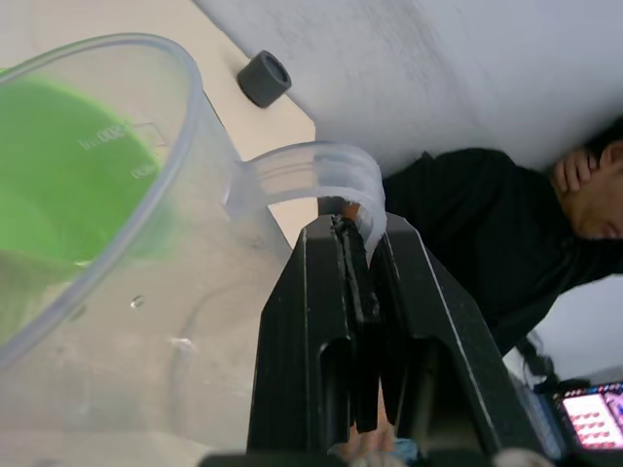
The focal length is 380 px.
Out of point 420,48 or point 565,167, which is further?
point 565,167

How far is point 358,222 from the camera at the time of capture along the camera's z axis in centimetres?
7.6

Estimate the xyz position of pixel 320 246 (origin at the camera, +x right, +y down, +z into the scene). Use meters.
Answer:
(0.002, 0.003, 0.070)

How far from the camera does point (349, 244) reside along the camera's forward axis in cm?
7.3

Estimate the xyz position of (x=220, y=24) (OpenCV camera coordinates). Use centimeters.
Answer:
(-12.4, -28.3, 52.0)

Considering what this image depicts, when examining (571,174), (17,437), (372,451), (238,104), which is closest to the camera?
(372,451)

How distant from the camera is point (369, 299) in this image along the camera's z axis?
2.54 inches

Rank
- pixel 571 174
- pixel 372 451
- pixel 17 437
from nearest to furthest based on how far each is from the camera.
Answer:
pixel 372 451, pixel 17 437, pixel 571 174

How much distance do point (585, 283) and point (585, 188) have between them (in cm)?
21.4

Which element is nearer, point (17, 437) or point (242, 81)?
point (17, 437)

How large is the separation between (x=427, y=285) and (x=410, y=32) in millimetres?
588

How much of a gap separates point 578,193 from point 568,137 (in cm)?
12.5

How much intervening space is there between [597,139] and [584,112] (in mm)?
76

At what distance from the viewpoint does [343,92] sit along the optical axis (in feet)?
2.065

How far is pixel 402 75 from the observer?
24.07 inches

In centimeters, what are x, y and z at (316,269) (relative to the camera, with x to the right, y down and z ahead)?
(0.1, 0.7, 6.5)

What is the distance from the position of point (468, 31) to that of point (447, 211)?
345 millimetres

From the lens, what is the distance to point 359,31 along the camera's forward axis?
54.9 centimetres

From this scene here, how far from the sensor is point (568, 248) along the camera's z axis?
808mm

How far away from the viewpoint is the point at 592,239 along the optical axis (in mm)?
805

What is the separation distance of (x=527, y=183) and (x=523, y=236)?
0.117 m

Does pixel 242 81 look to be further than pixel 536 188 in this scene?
No

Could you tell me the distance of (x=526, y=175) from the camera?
815mm
